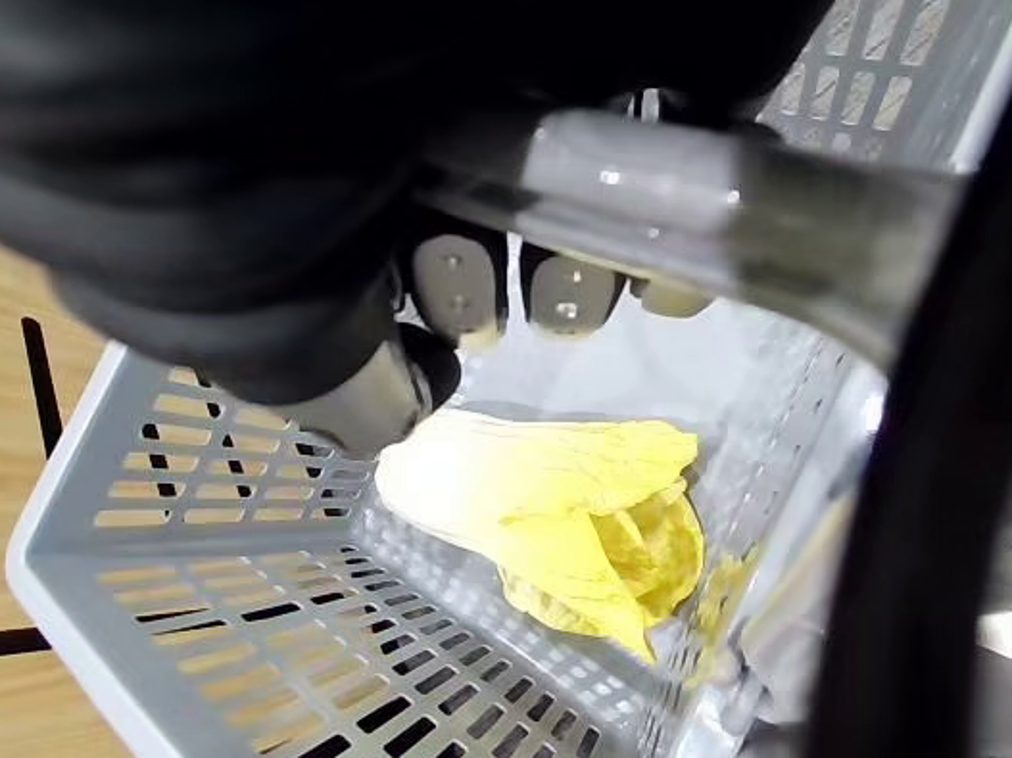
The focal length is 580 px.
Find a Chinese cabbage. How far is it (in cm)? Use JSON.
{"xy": [540, 501], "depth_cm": 30.8}
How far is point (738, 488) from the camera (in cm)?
28.5
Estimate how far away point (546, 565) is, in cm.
29.6
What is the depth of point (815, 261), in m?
0.062
